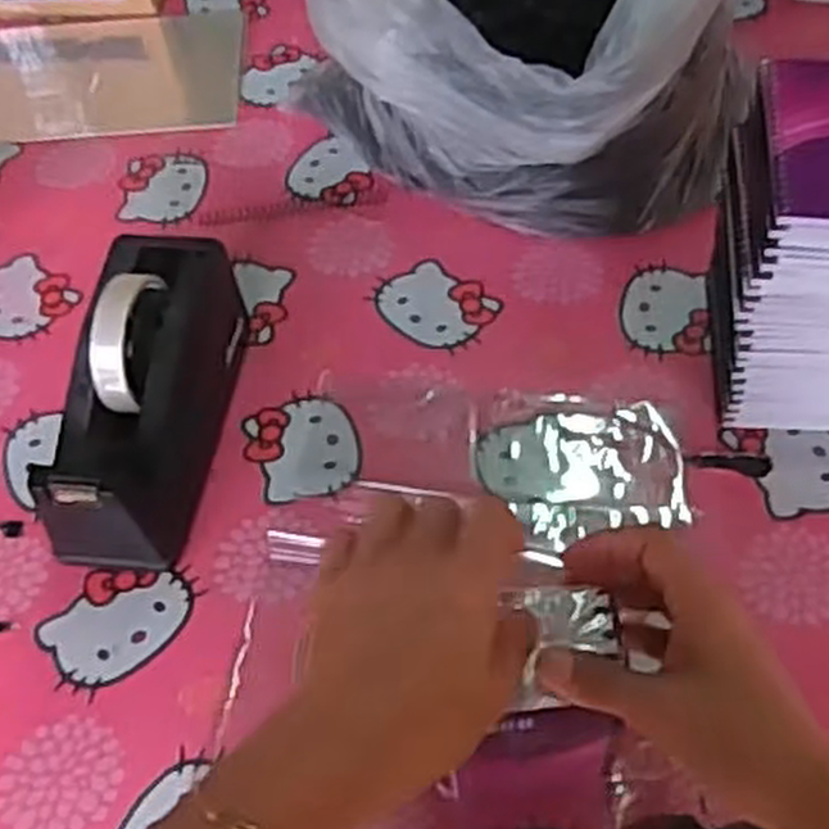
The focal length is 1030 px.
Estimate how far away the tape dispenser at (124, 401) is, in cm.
64.3
